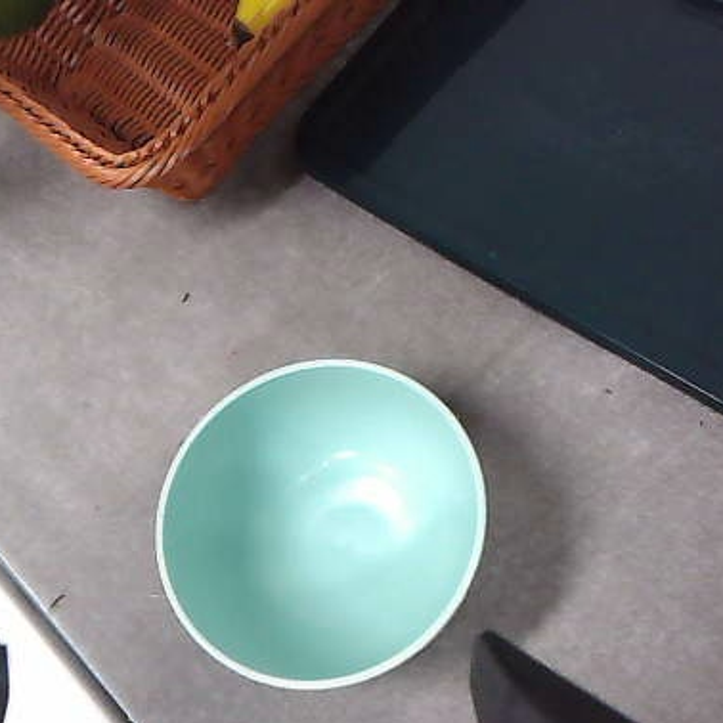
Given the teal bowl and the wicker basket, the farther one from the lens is the wicker basket.
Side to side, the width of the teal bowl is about 11.7 cm.
